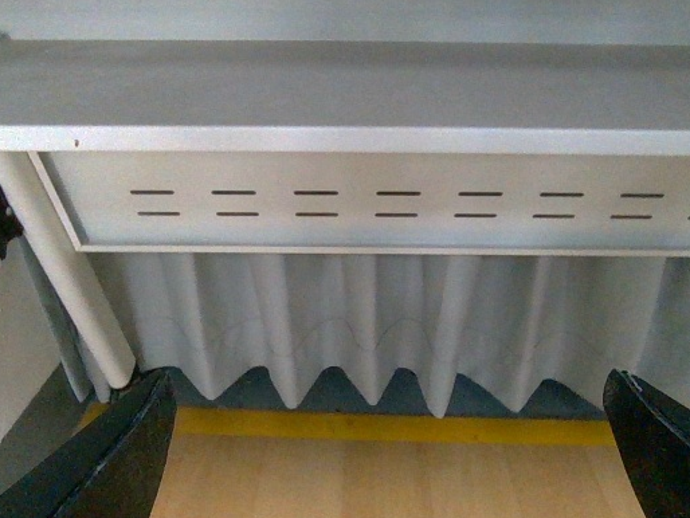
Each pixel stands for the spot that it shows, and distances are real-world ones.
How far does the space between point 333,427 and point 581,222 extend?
0.49m

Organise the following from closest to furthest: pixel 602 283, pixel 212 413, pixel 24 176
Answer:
pixel 24 176 → pixel 602 283 → pixel 212 413

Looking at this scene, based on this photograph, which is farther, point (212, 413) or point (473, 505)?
point (212, 413)

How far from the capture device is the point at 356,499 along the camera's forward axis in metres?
0.73

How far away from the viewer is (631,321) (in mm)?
687

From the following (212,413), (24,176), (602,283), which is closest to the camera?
(24,176)

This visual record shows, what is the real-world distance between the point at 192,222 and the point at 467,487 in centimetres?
52.3

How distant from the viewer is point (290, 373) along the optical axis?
0.76 meters

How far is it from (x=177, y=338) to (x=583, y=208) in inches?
21.93

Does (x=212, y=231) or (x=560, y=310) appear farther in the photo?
(x=560, y=310)

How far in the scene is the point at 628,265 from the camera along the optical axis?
68.1cm

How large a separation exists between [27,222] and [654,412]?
56.8 centimetres

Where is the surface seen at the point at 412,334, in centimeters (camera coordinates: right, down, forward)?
(9.6, 10.8, 76.4)

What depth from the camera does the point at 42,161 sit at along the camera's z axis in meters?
0.49

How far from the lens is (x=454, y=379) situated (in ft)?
2.52

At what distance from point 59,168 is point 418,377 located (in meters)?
0.55

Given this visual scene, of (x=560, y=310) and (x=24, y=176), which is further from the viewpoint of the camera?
(x=560, y=310)

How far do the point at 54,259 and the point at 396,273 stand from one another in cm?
41.0

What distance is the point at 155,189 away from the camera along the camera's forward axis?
0.52 m

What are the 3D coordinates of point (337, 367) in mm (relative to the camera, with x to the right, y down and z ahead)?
(-12, 168, 834)

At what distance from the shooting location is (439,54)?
1.679 feet

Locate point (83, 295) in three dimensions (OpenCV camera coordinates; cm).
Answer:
(-29.9, 4.2, 60.5)

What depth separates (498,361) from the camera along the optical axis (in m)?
0.79
